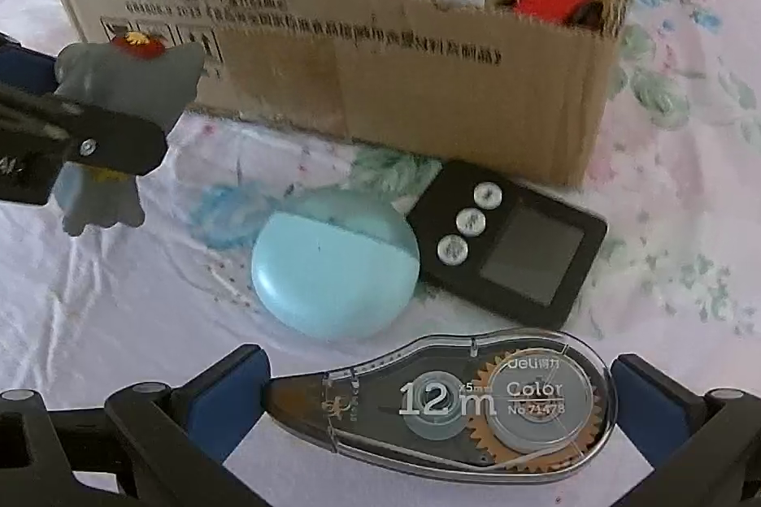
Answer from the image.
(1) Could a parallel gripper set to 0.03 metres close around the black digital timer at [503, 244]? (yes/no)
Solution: no
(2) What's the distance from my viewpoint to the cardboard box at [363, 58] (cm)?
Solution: 21.2 centimetres
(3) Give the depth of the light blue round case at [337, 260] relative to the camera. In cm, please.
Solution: 19.1 centimetres
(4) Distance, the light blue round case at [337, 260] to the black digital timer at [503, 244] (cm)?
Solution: 6.0 centimetres
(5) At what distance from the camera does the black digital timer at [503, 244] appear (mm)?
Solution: 214 millimetres
